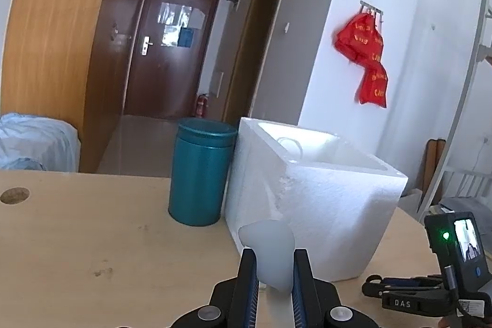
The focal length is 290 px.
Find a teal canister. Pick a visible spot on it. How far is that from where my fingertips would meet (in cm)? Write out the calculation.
Where the fingertips would meet: at (272, 258), depth: about 13.1 cm
Teal canister: at (205, 143), depth: about 36.8 cm
Forward = object depth - fingertip depth = 36.8 - 13.1 = 23.7 cm
Right of the fingertips: about -8.8 cm
Down from the fingertips: about -8.6 cm
Distance = sqrt(forward^2 + right^2 + down^2) = sqrt(23.7^2 + (-8.8)^2 + (-8.6)^2) = 26.7 cm
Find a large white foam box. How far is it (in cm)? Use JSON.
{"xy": [337, 196], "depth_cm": 29.3}
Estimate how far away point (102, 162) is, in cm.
209.5
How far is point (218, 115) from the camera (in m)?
3.27
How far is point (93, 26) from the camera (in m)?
1.11
